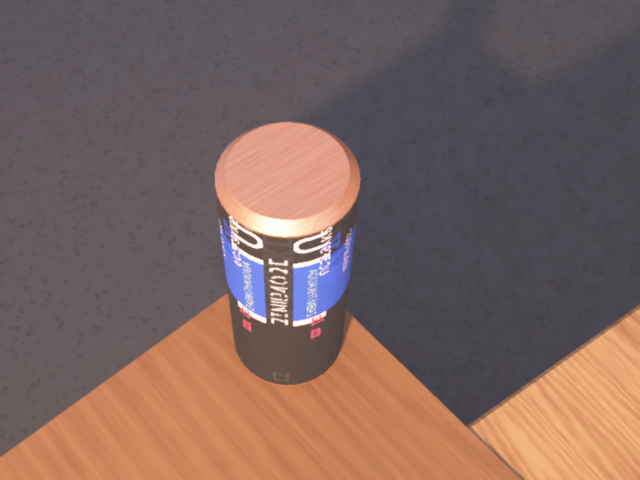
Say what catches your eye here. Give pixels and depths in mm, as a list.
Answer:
- can (287, 247): 295 mm

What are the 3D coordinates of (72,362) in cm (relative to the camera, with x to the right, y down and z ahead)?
(-35.3, 17.4, 118.9)

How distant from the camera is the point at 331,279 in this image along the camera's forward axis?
32.6cm

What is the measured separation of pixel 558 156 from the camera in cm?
142.9

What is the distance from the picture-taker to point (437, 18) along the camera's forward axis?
1.614m

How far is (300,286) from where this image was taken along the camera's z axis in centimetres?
31.9

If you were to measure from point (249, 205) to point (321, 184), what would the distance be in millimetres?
27

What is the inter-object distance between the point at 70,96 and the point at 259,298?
124.7 centimetres

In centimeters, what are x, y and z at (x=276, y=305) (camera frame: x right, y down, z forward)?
(-1.7, 2.6, 33.0)

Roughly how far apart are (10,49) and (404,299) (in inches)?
34.13

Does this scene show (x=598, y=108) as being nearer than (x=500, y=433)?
No

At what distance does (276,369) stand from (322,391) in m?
0.030

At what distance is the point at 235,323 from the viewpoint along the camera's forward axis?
370 mm

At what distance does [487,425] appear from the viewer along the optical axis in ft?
1.287

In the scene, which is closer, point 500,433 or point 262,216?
point 262,216

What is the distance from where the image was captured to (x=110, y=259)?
1287 mm

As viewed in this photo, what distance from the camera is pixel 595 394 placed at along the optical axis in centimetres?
40.3

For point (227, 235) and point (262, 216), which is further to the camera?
point (227, 235)
